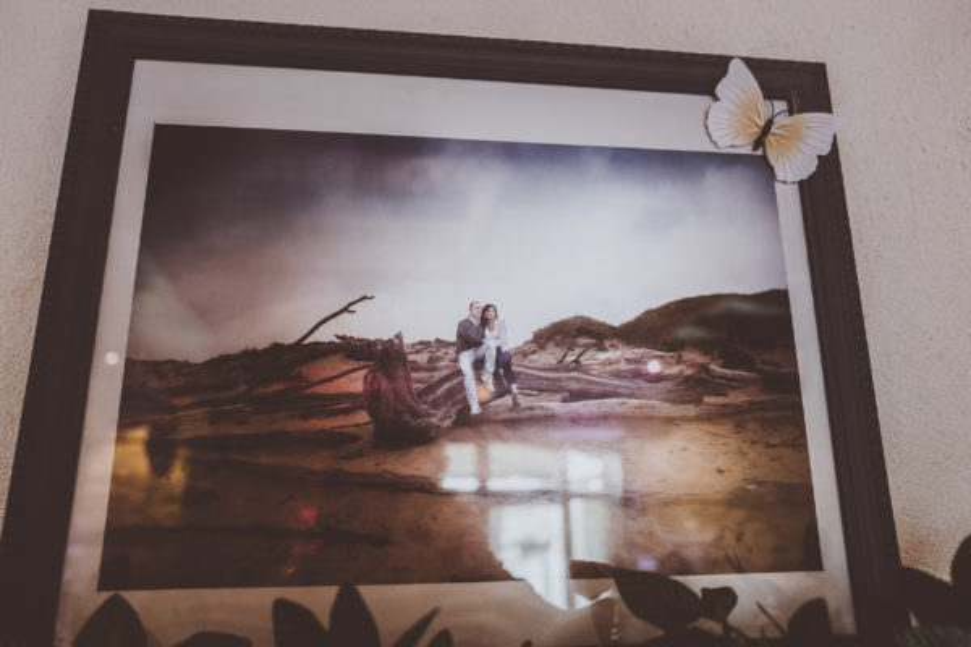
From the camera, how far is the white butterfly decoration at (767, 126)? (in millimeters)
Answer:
About 521 mm from the camera.
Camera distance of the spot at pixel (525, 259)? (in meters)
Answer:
0.481 m from the camera.
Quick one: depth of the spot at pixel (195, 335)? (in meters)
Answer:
0.448 m.
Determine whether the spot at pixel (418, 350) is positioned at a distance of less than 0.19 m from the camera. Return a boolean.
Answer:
False
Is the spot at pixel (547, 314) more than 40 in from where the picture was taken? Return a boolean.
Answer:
False
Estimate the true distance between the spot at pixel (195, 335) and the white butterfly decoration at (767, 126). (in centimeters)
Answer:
Roughly 44.6 cm.
